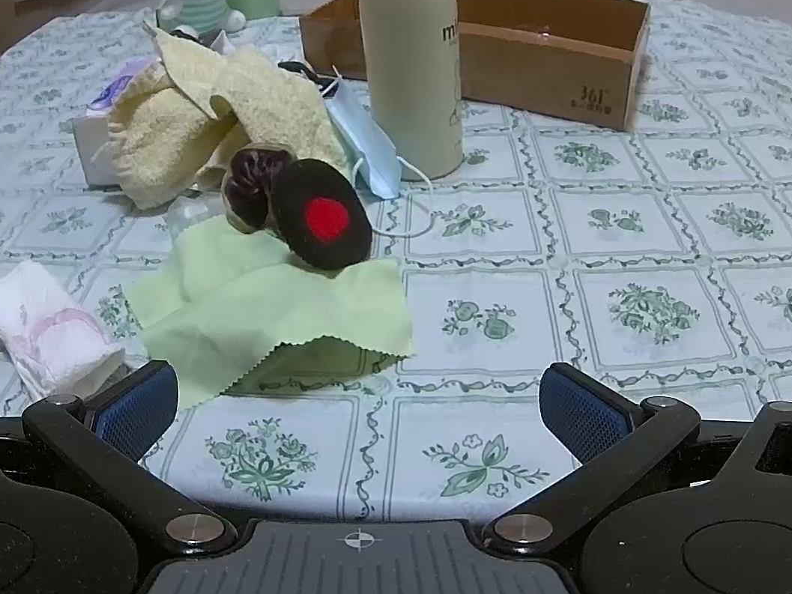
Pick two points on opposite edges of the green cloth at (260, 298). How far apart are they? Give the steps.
Real size ≈ 15.2 cm
Opposite edges: (140, 326), (397, 267)
Size in the image = √((397 - 140)² + (326 - 267)²) = 264 px
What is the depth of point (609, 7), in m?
0.57
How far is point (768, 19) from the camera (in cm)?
75.7
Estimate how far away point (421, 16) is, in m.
0.34
